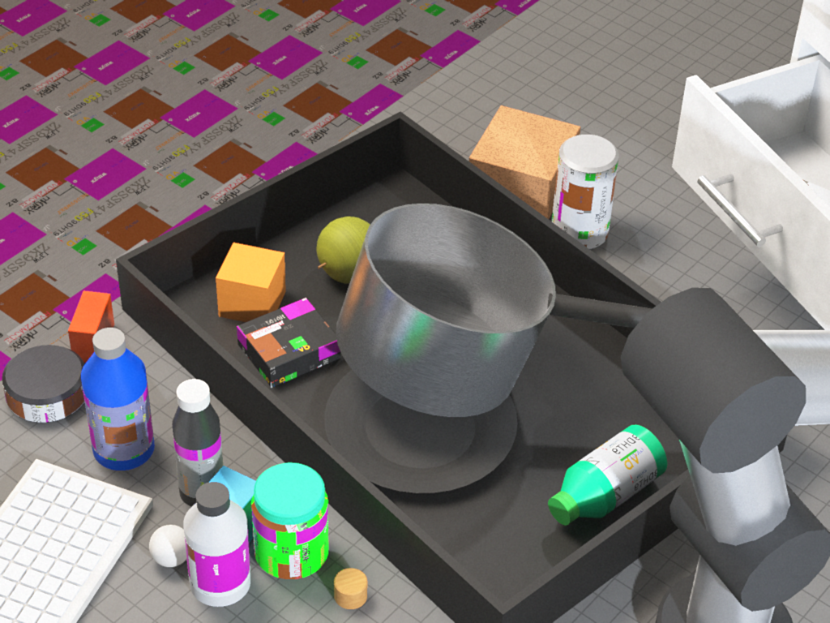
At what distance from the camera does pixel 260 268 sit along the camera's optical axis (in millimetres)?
1876

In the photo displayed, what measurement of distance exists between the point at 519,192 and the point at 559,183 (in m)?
0.08

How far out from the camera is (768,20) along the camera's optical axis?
233.5 centimetres

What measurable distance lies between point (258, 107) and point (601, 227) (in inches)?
50.90

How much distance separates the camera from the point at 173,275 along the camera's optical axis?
1.93 metres

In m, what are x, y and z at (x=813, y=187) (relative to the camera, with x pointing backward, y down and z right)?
(-1.804, -0.127, 0.410)

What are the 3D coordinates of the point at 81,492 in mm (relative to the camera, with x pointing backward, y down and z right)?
(-1710, 177, -325)

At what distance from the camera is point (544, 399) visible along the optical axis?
6.000 feet

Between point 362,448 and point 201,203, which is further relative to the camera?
point 201,203

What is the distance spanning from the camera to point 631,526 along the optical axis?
1632 mm

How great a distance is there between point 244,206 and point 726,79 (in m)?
0.68

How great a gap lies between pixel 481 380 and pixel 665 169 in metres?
0.51

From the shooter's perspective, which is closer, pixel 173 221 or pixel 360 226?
pixel 360 226

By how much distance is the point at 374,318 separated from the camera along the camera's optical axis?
5.591 feet

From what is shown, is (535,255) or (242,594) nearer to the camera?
(242,594)

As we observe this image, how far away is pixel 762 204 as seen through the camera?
1.75 metres

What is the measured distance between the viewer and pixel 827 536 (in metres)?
1.46
